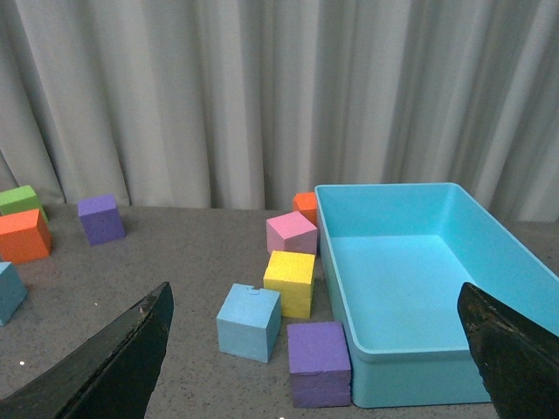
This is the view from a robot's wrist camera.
- Would it be incorrect to say the pink cube at (290, 231) sits farther from the lens than the purple cube at (319, 357)?
- no
- If someone denied that the purple cube at (319, 357) is nearer the camera than the pink cube at (290, 231), would they be right or wrong?
- wrong
